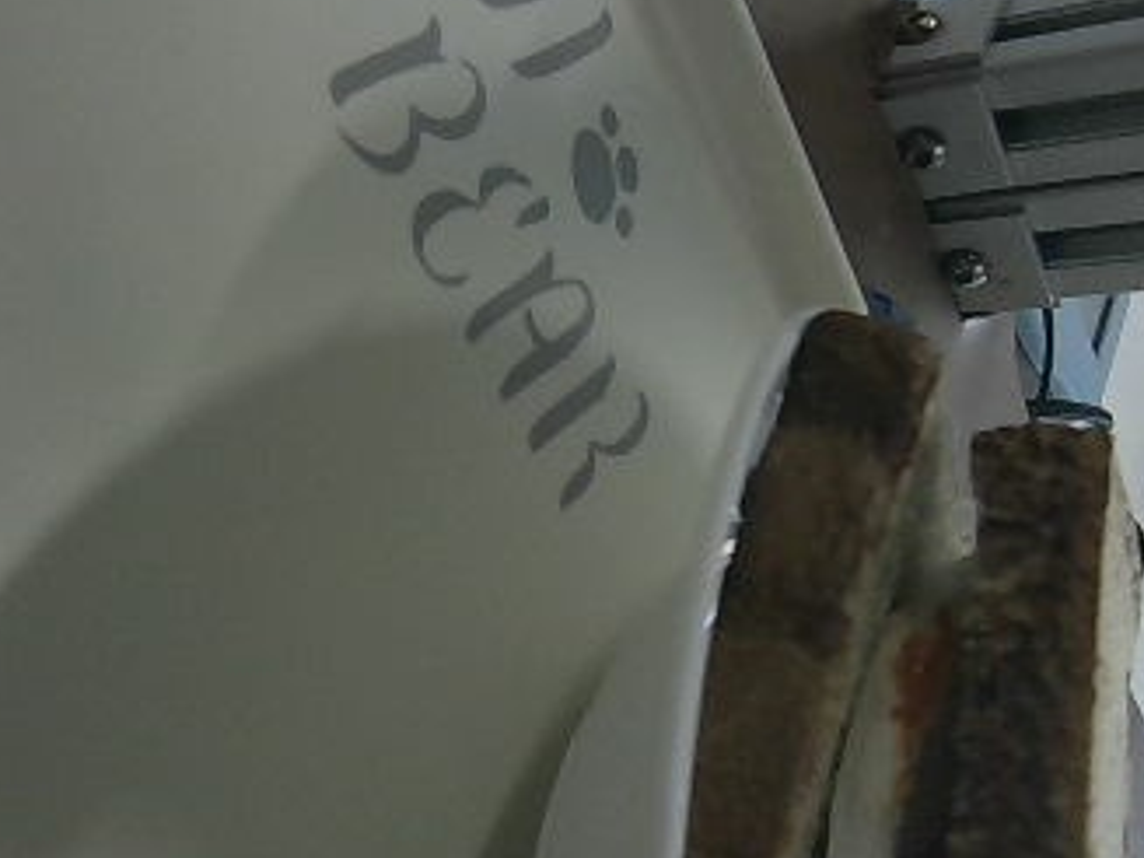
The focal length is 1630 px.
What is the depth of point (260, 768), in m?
0.189
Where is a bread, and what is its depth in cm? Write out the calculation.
Pixel: (914, 698)
Edges: (694, 770), (1117, 791)
Size in pixels = sqrt((1117 - 694)**2 + (791 - 770)**2) = 424 px
Actual size ~ 4.7 cm
Depth = focal length * actual size / size in pixels = 1630 * 4.7 / 424 = 18.1 cm
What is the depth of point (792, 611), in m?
0.190
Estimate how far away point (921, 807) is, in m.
0.180
